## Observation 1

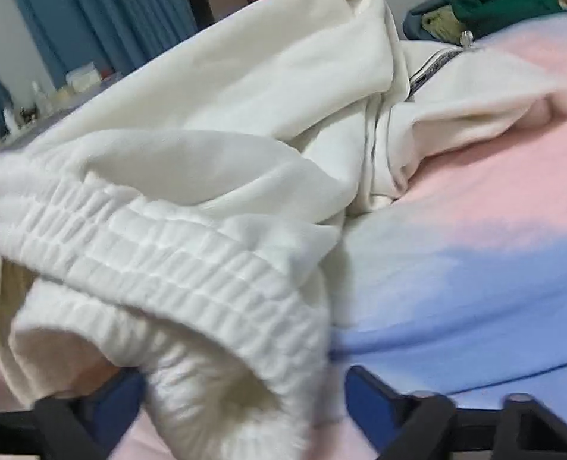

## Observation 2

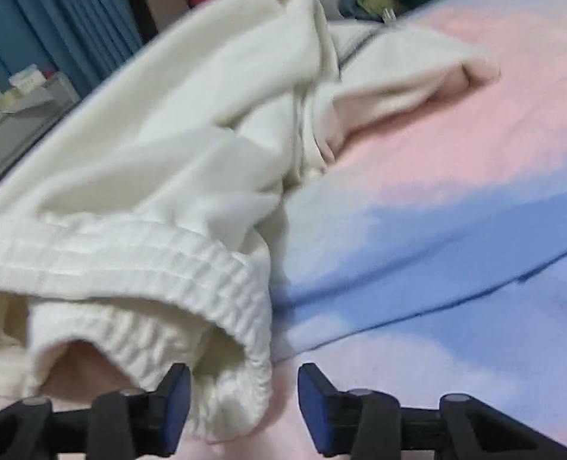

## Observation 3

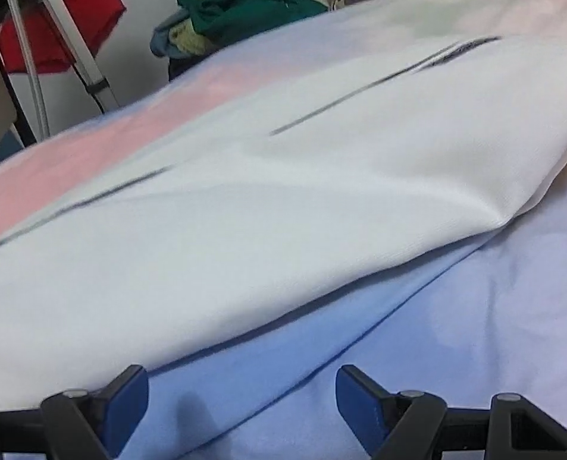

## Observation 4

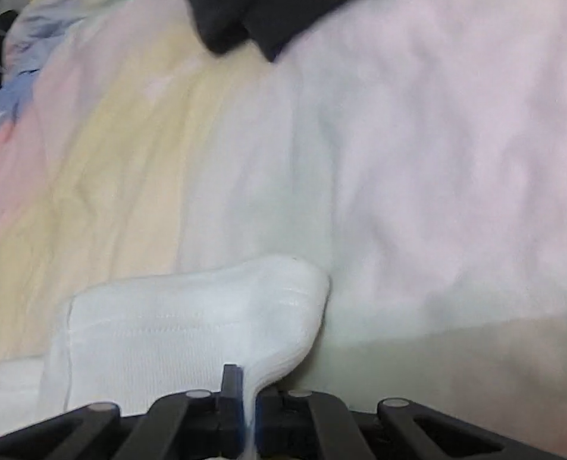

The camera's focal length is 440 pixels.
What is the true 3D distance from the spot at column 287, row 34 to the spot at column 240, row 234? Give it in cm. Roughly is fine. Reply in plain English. Around 15 centimetres, point to point.
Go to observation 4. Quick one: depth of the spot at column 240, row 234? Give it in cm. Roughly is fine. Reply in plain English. Roughly 20 centimetres from the viewpoint.
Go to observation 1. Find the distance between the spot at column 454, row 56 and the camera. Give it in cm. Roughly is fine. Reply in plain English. Maybe 40 centimetres.
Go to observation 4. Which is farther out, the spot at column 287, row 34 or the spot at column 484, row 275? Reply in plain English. The spot at column 287, row 34, it's more distant.
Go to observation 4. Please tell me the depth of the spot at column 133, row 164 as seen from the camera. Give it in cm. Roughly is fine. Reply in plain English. 28 centimetres, roughly.
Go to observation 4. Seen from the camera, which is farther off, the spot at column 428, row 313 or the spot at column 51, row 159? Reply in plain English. The spot at column 51, row 159 is the more distant one.
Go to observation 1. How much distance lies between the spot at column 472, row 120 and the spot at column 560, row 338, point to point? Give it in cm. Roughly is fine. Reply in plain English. They're about 19 centimetres apart.
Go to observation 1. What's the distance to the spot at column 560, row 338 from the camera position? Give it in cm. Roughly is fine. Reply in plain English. It's about 16 centimetres away.
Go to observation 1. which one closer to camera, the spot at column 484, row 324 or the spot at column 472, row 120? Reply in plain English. The spot at column 484, row 324 is nearer.
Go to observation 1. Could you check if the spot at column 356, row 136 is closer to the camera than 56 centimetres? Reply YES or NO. YES
